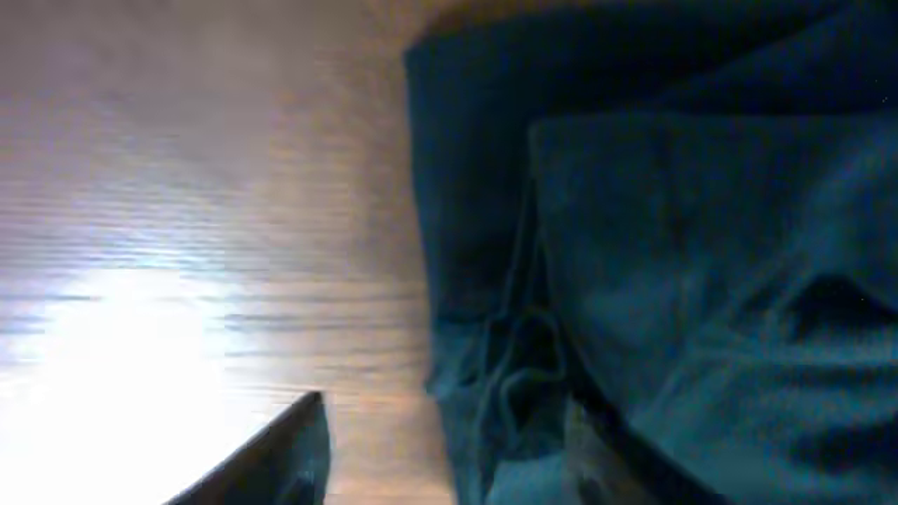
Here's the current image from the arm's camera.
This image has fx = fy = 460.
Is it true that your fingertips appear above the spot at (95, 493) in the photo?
yes
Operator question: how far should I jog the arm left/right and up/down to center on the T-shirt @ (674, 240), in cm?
right 6.2 centimeters; up 2.1 centimeters
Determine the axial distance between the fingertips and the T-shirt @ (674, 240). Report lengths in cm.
4.2 centimeters
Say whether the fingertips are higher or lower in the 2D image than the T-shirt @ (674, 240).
lower
